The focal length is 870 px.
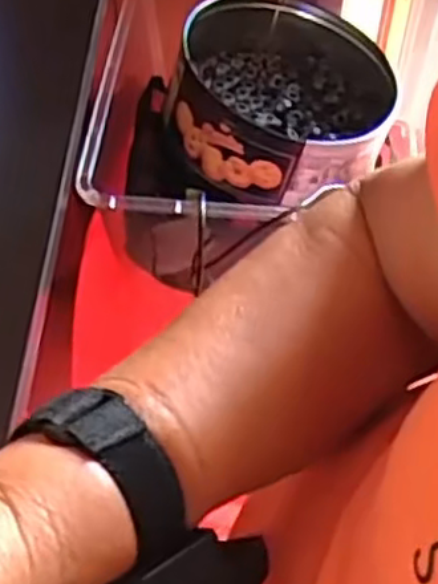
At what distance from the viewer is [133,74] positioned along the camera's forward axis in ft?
2.574

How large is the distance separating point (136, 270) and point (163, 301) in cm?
3.4

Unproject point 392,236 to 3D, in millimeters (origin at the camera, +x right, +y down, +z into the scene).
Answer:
(65, -21, 321)

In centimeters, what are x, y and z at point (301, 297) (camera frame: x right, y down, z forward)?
(3.1, 0.2, 32.6)

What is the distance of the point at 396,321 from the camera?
1.130ft

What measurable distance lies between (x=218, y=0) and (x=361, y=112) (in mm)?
159

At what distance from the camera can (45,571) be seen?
258mm

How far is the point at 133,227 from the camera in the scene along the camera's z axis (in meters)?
0.681

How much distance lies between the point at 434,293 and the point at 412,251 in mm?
18

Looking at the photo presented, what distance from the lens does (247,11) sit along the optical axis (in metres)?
0.769

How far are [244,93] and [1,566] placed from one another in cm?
56.6

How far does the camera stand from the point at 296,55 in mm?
790

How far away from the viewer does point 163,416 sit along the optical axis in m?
0.294

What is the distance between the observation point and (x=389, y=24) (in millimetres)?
774

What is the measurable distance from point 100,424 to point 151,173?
0.446 metres

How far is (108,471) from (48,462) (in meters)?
0.018

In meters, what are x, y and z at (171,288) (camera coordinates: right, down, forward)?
(-0.037, -0.004, 0.703)

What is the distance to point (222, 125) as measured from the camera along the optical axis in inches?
25.48
